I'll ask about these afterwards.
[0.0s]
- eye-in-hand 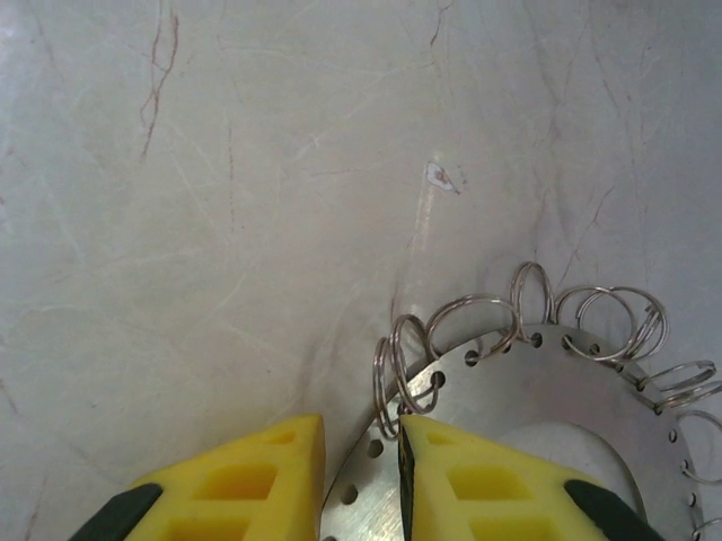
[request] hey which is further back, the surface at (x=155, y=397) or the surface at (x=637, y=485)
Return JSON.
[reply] {"value": "surface at (x=637, y=485)"}
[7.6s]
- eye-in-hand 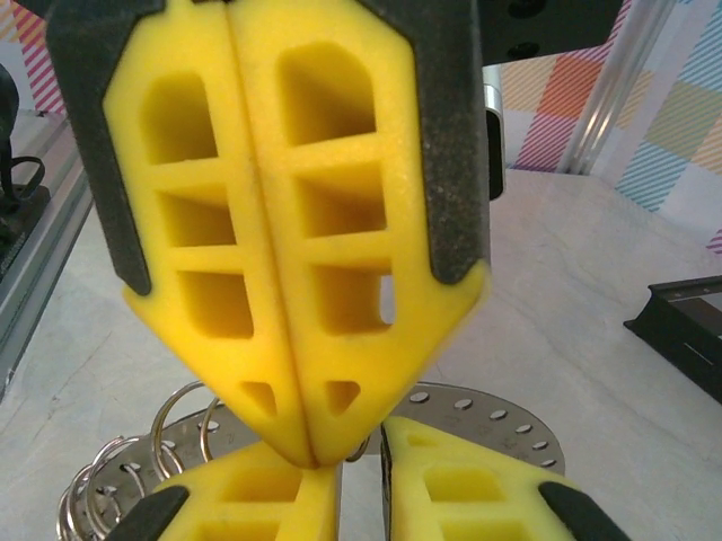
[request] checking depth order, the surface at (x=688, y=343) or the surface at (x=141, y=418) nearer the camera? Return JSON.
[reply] {"value": "surface at (x=141, y=418)"}
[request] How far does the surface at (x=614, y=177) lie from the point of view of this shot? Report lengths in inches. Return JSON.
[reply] {"value_in": 28.2}
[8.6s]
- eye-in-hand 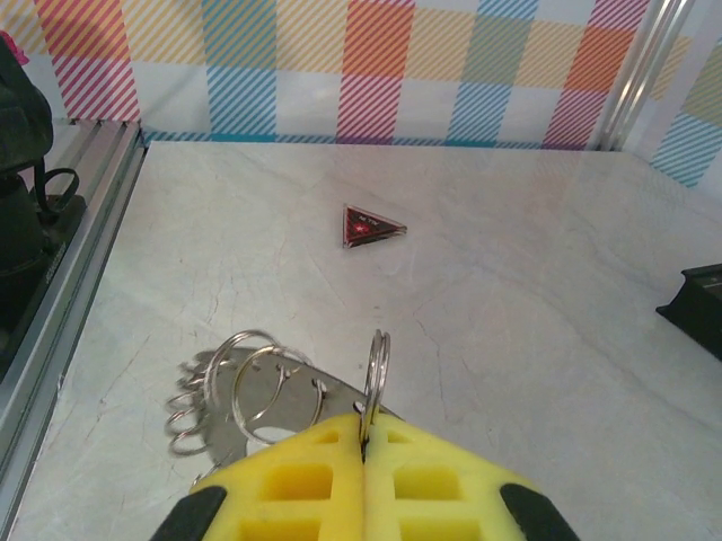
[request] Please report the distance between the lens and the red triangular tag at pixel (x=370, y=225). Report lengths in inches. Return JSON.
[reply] {"value_in": 16.3}
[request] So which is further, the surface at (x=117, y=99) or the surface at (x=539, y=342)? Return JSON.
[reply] {"value": "surface at (x=117, y=99)"}
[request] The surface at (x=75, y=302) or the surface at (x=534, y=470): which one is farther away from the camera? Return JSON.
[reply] {"value": "surface at (x=75, y=302)"}
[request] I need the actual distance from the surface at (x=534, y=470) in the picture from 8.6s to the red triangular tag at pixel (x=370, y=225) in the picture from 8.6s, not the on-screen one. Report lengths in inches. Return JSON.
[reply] {"value_in": 9.6}
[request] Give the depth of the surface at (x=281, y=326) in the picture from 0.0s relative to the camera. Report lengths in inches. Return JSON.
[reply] {"value_in": 3.9}
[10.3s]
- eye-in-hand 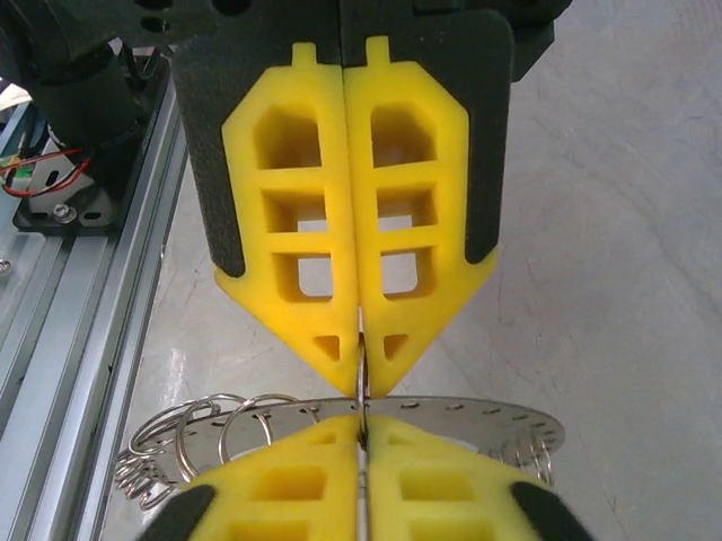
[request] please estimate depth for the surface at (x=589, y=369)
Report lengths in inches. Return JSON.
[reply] {"value_in": 10.4}
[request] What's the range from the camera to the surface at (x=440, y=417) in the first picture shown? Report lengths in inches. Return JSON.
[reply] {"value_in": 4.4}
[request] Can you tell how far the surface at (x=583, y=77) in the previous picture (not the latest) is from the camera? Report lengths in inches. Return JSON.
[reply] {"value_in": 26.7}
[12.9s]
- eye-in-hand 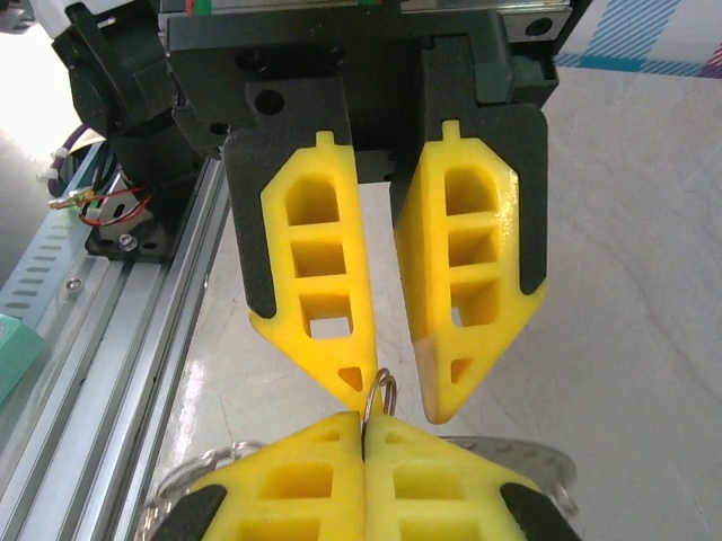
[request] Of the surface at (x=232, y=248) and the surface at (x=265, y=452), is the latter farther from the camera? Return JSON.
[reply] {"value": false}
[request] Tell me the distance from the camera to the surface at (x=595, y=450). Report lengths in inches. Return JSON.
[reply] {"value_in": 11.2}
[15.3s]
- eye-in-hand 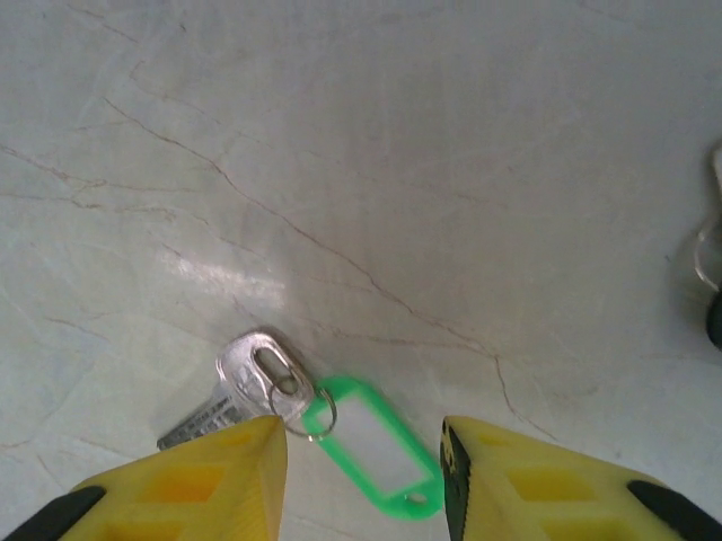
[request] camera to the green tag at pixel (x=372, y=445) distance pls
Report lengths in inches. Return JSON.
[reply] {"value_in": 4.5}
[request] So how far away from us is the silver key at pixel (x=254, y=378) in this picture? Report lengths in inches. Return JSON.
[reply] {"value_in": 4.5}
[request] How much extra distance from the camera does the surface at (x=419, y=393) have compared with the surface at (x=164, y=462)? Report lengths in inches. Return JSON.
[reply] {"value_in": 1.5}
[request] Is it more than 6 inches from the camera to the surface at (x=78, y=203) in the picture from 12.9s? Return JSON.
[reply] {"value": true}
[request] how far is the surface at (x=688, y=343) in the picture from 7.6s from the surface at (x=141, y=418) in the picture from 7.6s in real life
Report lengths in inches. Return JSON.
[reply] {"value_in": 14.9}
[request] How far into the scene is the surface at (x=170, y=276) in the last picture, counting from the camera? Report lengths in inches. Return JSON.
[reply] {"value_in": 4.3}
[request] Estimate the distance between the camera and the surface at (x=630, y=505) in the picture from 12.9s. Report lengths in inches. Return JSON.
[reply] {"value_in": 10.5}
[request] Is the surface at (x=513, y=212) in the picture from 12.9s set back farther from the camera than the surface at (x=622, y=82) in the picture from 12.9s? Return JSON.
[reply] {"value": false}
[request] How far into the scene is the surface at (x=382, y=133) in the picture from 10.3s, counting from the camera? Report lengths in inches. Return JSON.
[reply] {"value_in": 3.1}
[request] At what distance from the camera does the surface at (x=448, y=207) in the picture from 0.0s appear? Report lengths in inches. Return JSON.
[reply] {"value_in": 4.7}
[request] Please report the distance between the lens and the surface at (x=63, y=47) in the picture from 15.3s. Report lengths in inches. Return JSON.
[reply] {"value_in": 3.7}
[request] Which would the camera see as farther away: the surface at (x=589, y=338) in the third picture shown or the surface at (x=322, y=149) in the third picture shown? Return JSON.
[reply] {"value": "surface at (x=322, y=149) in the third picture shown"}
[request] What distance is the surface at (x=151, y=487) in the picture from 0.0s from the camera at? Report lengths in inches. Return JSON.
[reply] {"value_in": 2.5}
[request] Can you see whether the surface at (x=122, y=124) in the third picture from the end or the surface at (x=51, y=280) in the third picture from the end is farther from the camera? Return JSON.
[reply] {"value": "surface at (x=122, y=124) in the third picture from the end"}
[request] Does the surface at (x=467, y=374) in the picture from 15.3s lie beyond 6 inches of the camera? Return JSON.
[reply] {"value": false}
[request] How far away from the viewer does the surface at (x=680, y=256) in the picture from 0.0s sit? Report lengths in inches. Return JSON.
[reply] {"value_in": 6.3}
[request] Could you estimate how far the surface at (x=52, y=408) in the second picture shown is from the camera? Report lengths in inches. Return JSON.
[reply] {"value_in": 8.8}
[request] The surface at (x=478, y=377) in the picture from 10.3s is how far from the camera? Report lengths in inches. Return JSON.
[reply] {"value_in": 10.2}
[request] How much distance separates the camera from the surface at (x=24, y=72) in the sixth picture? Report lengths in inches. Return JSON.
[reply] {"value_in": 3.8}
